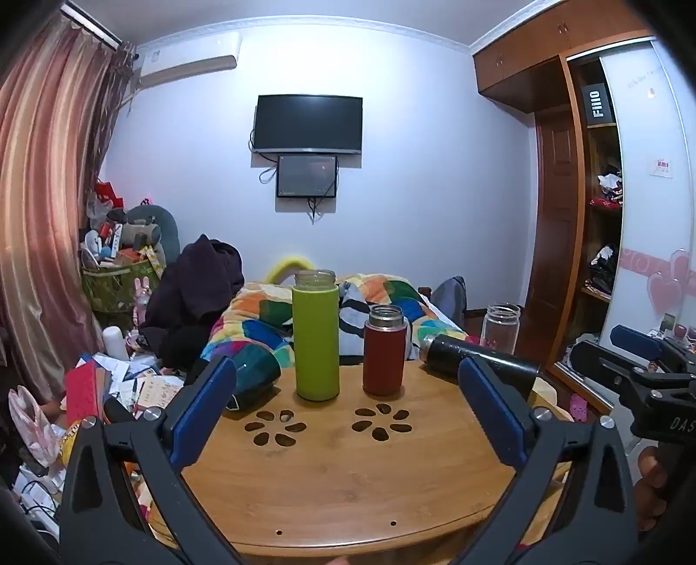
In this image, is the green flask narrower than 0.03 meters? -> No
